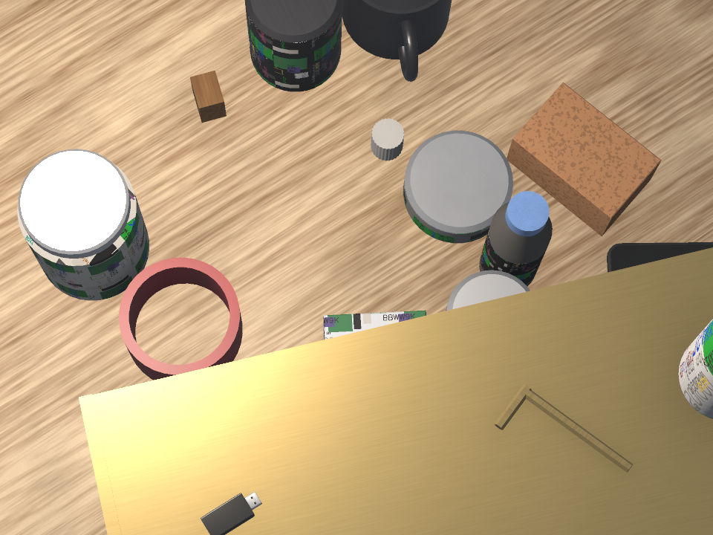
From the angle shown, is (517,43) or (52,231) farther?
(517,43)

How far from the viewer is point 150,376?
1.353 meters

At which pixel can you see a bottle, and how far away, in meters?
(518, 237), 1.270 meters

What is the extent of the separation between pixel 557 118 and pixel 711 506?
1.447 ft

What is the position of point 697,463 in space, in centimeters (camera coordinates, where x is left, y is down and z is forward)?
(-19.8, 11.4, 102.2)

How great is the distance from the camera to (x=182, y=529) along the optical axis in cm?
100.6

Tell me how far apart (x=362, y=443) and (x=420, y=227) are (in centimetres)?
39.5

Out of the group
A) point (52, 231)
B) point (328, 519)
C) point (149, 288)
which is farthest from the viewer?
point (149, 288)

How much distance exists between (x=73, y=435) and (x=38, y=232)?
0.177m

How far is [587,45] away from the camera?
56.86 inches

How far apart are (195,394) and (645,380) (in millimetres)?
263

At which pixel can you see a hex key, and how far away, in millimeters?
(562, 420), 1022 millimeters

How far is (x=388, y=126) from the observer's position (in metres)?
1.392

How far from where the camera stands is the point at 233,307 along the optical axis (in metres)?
1.330

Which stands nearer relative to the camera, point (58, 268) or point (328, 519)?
point (328, 519)

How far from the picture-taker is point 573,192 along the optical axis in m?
1.367

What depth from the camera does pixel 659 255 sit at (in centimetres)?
138.8

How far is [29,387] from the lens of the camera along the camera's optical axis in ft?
4.460

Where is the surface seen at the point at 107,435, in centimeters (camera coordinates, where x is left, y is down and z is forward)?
(14.4, 9.7, 102.0)
